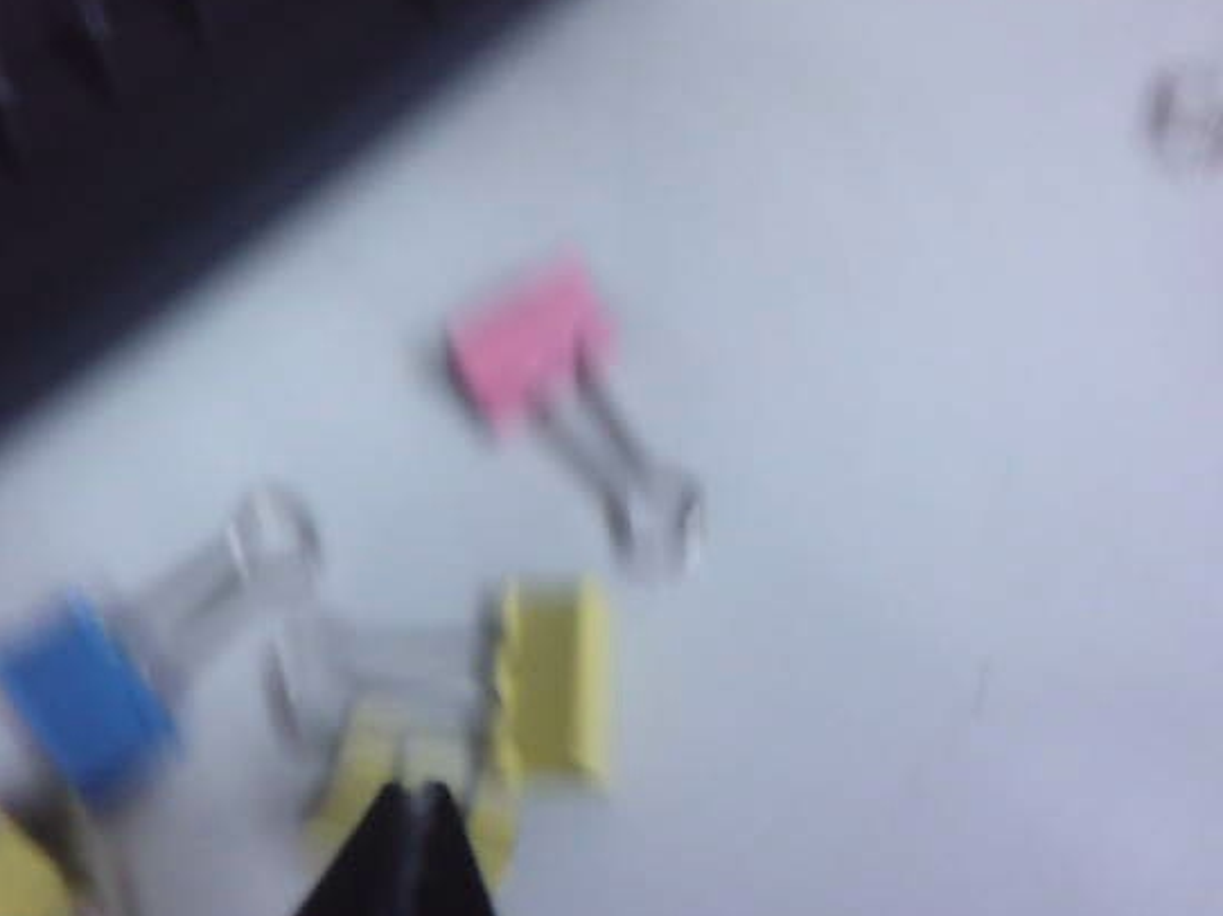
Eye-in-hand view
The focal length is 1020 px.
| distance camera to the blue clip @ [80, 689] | 0.147m. |
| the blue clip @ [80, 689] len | 0.027m. |
